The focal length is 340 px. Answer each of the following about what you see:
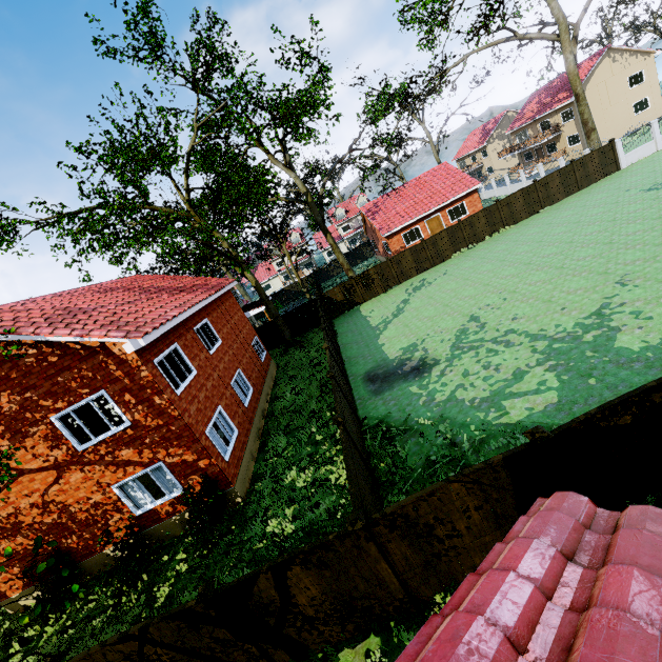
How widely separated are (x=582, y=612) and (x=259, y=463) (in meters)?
13.2

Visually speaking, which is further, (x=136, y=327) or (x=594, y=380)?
(x=136, y=327)

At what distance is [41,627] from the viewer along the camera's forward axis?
11.3m

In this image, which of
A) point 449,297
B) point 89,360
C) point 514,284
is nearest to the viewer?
point 89,360

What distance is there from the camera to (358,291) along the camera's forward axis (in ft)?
92.9

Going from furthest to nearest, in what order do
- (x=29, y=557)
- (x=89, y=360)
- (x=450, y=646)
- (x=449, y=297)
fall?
(x=449, y=297), (x=29, y=557), (x=89, y=360), (x=450, y=646)

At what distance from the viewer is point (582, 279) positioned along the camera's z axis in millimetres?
14540

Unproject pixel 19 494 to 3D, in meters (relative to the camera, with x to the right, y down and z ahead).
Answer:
(-10.41, 5.45, 11.27)

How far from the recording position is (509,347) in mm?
12623

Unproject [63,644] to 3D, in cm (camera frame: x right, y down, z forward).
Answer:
(-786, 922, 989)

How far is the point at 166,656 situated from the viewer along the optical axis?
6.34 metres

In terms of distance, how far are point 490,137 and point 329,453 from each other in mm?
66582

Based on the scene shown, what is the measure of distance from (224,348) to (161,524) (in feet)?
25.6

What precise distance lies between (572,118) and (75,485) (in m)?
57.4

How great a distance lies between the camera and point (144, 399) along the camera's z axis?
10.7 m

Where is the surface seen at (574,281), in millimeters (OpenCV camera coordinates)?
(10657, -2163, 14729)

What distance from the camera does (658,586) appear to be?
192cm

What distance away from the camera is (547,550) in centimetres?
234

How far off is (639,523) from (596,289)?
13.8 metres

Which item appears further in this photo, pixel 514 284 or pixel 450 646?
pixel 514 284

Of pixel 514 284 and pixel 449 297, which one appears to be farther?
pixel 449 297

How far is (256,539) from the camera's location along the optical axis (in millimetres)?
10002

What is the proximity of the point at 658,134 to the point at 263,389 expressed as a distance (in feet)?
118
